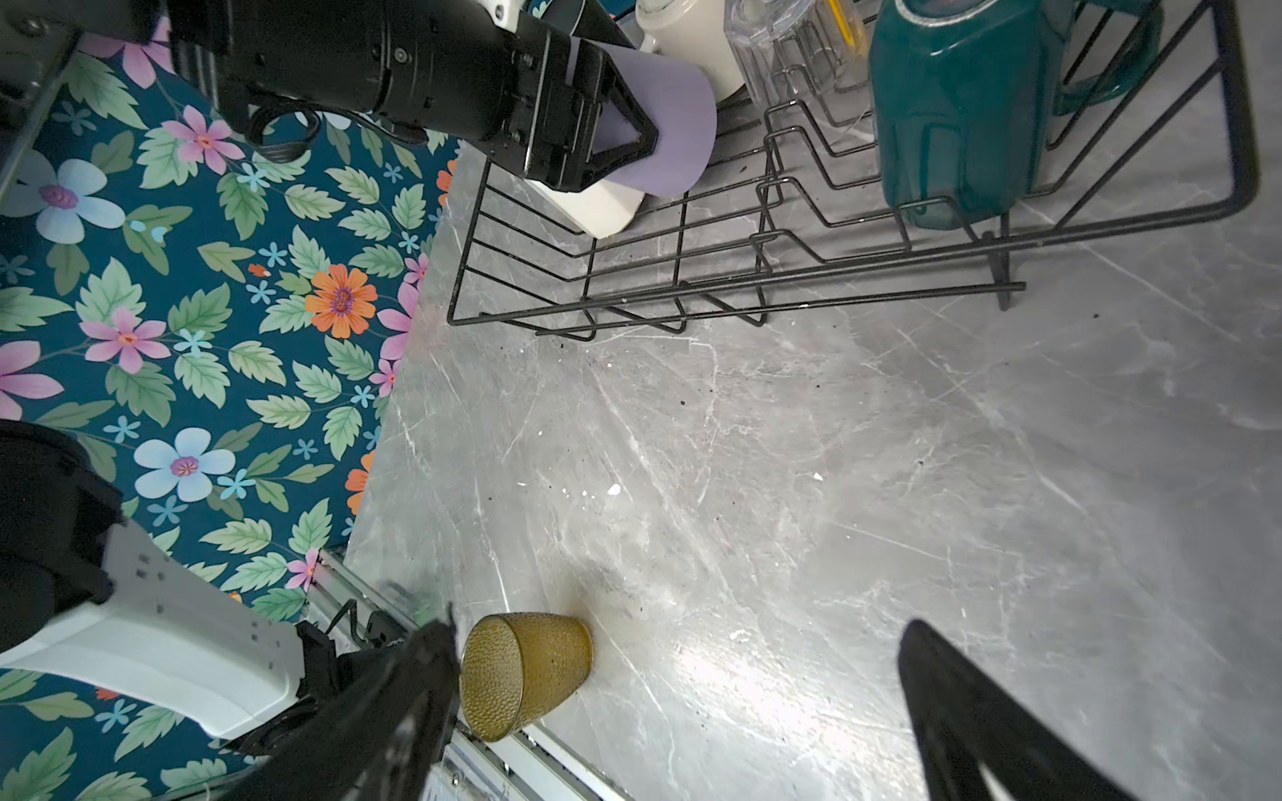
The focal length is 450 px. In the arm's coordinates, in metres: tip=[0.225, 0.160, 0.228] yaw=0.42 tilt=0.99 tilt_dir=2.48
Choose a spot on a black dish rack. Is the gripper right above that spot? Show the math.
Black dish rack: pixel (758, 245)
Where the gripper would land: (886, 592)
Gap right in the image ≈ -0.046 m
Gap up in the image ≈ 0.226 m
Image right, in the arm's axes = (cos(yaw), sin(yaw)) = (cos(0.42), sin(0.42)) = (0.913, 0.408)
Image up, in the arm's axes = (-sin(yaw), cos(yaw)) = (-0.408, 0.913)
Move = gap right × image right + gap up × image up = -0.046 × (0.913, 0.408) + 0.226 × (-0.408, 0.913) = (-0.134, 0.188) m
New position = tip + move = (0.225, 0.160) + (-0.134, 0.188) = (0.091, 0.348) m
Length of the move = √((-0.134)² + 0.188²) = 0.231 m
Lined up (within 0.02 m)? 0.231 ≥ 0.02, so no
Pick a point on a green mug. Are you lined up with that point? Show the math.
Green mug: pixel (963, 62)
Where the gripper would land: (886, 592)
Gap right in the image ≈ 0.086 m
Gap up in the image ≈ 0.186 m
Image right, in the arm's axes = (cos(yaw), sin(yaw)) = (cos(0.42), sin(0.42)) = (0.913, 0.408)
Image up, in the arm's axes = (-sin(yaw), cos(yaw)) = (-0.408, 0.913)
Move = gap right × image right + gap up × image up = 0.086 × (0.913, 0.408) + 0.186 × (-0.408, 0.913) = (0.003, 0.205) m
New position = tip + move = (0.225, 0.160) + (0.003, 0.205) = (0.228, 0.365) m
Length of the move = √(0.003² + 0.205²) = 0.205 m
Lined up (within 0.02 m)? 0.205 ≥ 0.02, so no
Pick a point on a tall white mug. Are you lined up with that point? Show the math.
Tall white mug: pixel (696, 45)
Where the gripper would land: (886, 592)
Gap right in the image ≈ -0.056 m
Gap up in the image ≈ 0.366 m
Image right, in the arm's axes = (cos(yaw), sin(yaw)) = (cos(0.42), sin(0.42)) = (0.913, 0.408)
Image up, in the arm's axes = (-sin(yaw), cos(yaw)) = (-0.408, 0.913)
Move = gap right × image right + gap up × image up = -0.056 × (0.913, 0.408) + 0.366 × (-0.408, 0.913) = (-0.200, 0.311) m
New position = tip + move = (0.225, 0.160) + (-0.200, 0.311) = (0.025, 0.471) m
Length of the move = √((-0.200)² + 0.311²) = 0.370 m
Lined up (within 0.02 m)? 0.370 ≥ 0.02, so no
